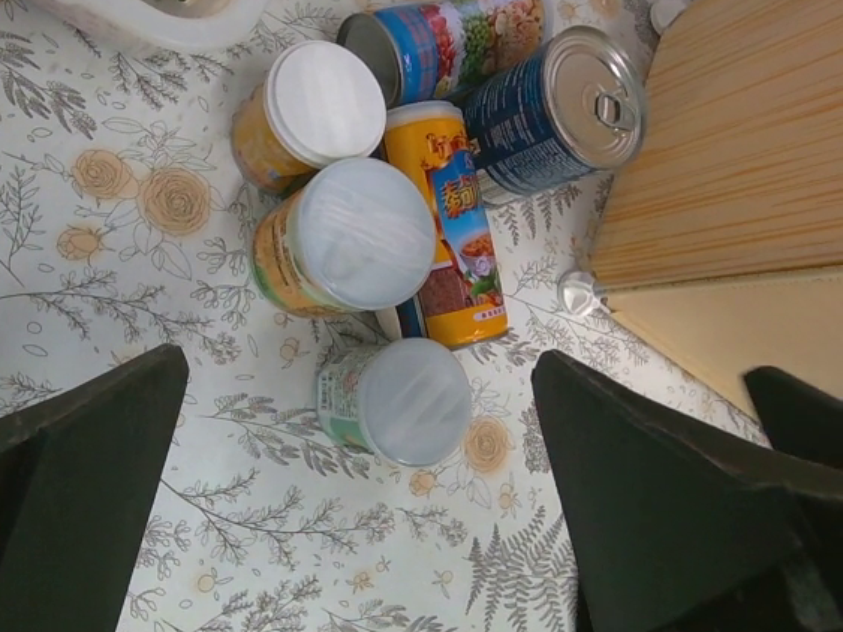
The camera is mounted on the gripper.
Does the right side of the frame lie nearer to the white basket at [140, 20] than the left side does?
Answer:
no
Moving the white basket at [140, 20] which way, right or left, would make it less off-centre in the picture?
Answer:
right
